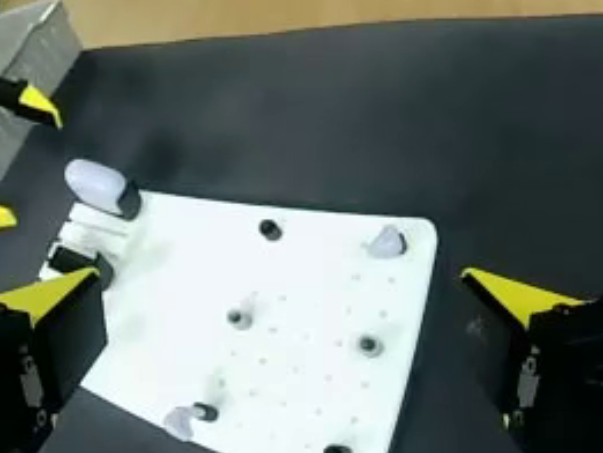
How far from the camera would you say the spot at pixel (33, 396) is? 0.074 meters
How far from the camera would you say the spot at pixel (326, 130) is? 0.348 meters
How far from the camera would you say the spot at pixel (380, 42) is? 0.372 meters
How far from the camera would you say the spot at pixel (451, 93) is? 0.322 meters
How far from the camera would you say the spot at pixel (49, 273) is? 0.370 meters
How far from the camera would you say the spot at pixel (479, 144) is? 0.296 meters
